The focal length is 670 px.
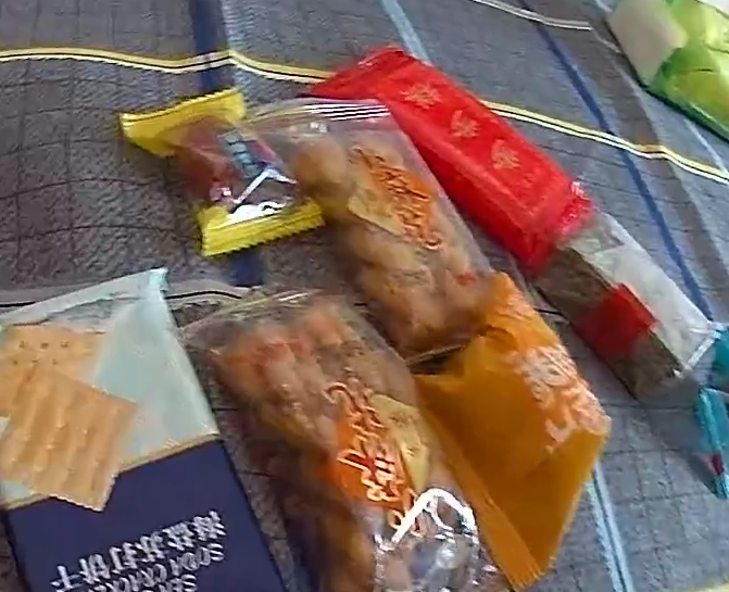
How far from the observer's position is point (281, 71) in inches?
10.18

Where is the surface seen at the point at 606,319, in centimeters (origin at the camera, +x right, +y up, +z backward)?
(8.5, -0.5, -22.4)

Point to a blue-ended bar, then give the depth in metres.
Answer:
[648,343], 0.217 metres

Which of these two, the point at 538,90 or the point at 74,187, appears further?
the point at 538,90

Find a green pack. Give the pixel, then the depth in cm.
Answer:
(715, 68), 36.3 cm

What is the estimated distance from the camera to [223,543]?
134 mm

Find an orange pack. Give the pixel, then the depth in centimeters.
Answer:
[517, 406], 17.1 centimeters

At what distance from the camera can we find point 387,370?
173 millimetres

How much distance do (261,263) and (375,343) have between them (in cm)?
4.5

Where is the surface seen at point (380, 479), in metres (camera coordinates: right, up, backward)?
(0.004, -0.042, -0.151)

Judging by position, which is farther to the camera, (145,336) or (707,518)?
(707,518)

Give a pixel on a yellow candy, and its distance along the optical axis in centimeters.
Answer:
(236, 172), 19.3 centimeters

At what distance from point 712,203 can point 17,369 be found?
0.352 metres

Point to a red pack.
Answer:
(464,155)

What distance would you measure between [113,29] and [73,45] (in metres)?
0.020

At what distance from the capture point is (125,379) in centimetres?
14.8

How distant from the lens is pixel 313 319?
17.6 cm

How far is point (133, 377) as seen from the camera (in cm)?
14.9

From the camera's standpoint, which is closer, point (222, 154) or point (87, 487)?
point (87, 487)

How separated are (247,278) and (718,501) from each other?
19.1 centimetres

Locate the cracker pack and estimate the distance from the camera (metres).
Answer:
(126, 504), 0.132 metres

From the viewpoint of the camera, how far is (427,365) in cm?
19.3

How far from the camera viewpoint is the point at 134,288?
163 mm
